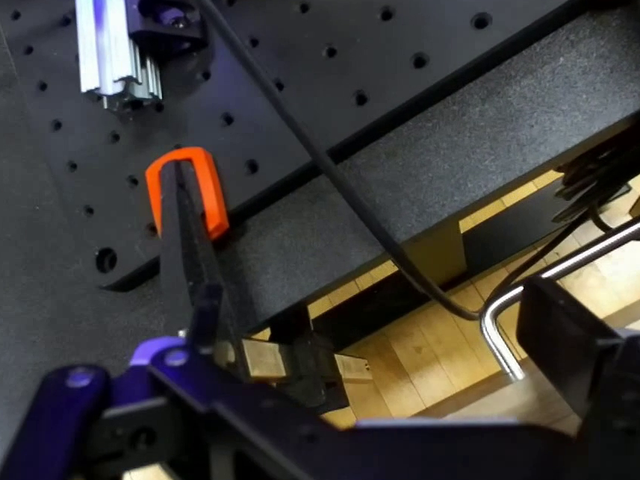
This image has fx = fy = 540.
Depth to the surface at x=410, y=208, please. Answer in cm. 21.4 cm
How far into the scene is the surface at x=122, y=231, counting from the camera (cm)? 23.2 cm
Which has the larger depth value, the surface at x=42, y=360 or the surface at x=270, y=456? the surface at x=42, y=360
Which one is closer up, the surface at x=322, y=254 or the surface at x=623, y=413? the surface at x=623, y=413
